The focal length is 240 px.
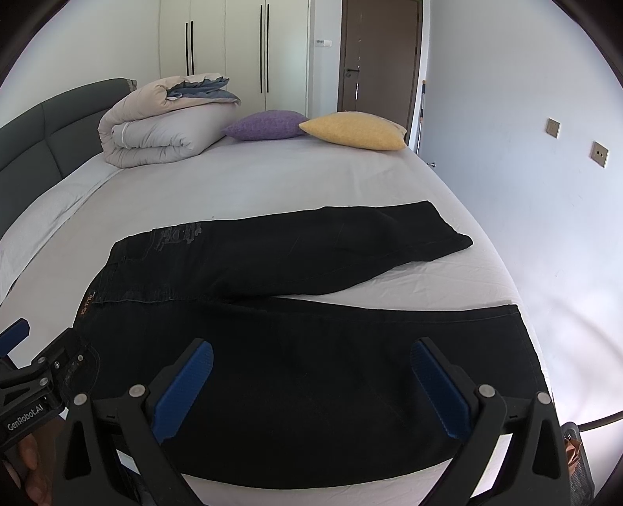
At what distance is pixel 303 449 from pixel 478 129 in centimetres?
229.1

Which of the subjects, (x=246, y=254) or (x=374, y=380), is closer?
(x=374, y=380)

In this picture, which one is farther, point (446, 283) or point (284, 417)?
point (446, 283)

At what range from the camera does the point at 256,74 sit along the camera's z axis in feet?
7.411

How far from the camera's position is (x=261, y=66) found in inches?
86.47

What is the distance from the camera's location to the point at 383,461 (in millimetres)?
166

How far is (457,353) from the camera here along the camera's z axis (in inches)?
10.12

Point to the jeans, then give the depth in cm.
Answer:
(330, 370), 25.0 cm

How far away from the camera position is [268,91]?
2.431 m

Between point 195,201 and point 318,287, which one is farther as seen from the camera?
point 195,201

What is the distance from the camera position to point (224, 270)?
374mm

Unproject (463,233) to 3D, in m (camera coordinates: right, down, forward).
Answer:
(0.363, -0.053, 0.500)

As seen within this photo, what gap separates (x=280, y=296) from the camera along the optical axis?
33.9 cm

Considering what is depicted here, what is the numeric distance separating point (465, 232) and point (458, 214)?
0.099 m

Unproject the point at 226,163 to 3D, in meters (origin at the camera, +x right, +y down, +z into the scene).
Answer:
(-0.340, -0.365, 0.892)

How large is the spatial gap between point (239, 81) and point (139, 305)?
2.950 m

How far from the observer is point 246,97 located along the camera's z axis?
95.42 inches

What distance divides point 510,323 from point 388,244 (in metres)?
0.263

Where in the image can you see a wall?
[526, 193]
